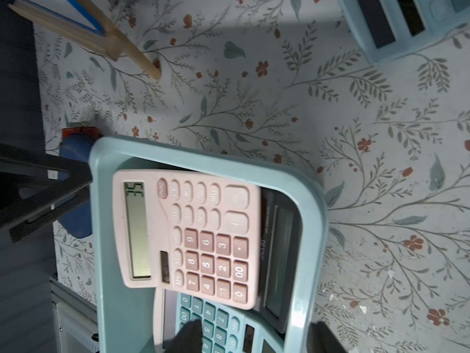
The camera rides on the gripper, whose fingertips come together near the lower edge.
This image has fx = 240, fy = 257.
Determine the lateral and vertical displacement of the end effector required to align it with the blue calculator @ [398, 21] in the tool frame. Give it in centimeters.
right 11.7 centimeters, up 12.2 centimeters

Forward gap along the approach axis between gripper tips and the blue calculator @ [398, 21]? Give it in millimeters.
179 millimeters

